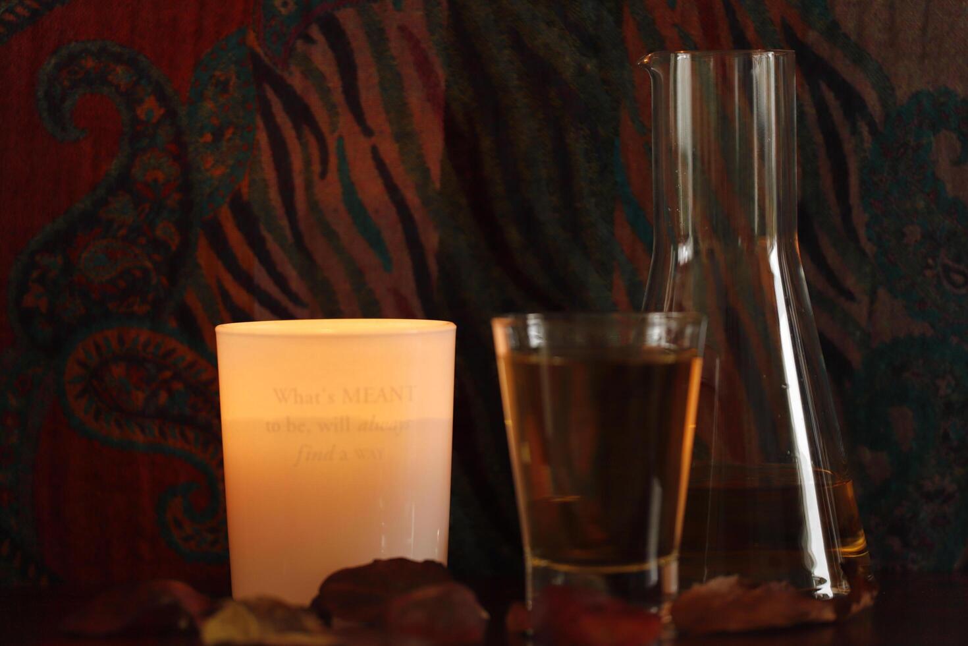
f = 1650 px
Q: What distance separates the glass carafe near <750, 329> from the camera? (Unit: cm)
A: 59.5
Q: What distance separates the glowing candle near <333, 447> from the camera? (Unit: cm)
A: 57.8
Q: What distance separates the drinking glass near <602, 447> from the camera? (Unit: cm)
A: 53.5
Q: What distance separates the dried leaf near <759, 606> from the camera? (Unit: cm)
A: 55.1
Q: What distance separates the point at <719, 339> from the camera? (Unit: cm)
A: 59.4
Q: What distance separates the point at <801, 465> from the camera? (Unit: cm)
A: 58.8
